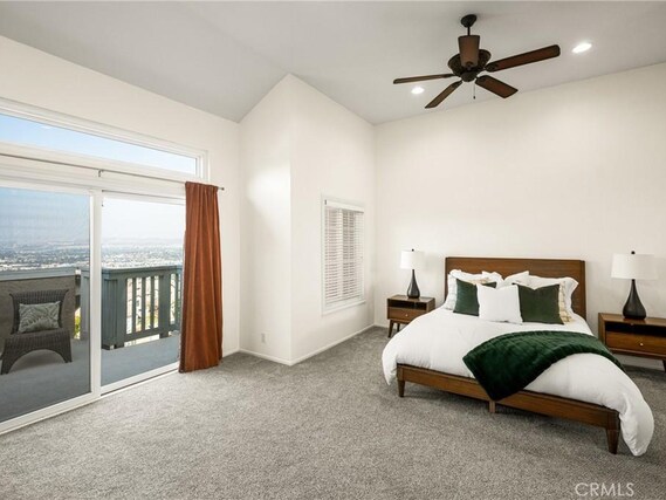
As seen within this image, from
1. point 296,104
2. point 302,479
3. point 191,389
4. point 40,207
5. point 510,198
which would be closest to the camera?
point 302,479

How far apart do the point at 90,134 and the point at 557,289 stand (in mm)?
5051

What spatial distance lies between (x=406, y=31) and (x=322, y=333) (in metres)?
3.55

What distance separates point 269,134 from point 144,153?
57.1 inches

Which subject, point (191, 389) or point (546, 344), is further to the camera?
point (191, 389)

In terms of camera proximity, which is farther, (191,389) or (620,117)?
(620,117)

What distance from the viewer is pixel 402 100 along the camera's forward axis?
474 cm

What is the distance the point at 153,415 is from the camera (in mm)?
2763

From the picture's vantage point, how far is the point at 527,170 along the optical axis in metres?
4.62

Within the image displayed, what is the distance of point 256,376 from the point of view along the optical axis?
141 inches

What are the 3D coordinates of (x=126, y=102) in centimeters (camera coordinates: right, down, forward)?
(-206, -147, 323)

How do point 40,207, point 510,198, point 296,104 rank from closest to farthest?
point 40,207 < point 296,104 < point 510,198

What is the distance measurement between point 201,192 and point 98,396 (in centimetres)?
228

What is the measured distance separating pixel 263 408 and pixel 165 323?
5.62 ft

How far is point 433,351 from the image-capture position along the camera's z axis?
297cm

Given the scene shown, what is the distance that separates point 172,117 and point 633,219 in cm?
543

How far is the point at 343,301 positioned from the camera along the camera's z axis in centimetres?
498

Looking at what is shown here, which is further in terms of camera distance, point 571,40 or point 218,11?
point 571,40

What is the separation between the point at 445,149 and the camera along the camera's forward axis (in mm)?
5145

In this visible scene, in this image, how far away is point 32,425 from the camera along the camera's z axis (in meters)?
2.54

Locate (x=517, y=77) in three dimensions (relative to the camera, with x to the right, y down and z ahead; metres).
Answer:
(2.24, -2.09, 4.17)

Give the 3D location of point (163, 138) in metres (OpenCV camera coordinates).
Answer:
(-1.86, -1.22, 3.56)

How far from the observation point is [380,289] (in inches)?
225
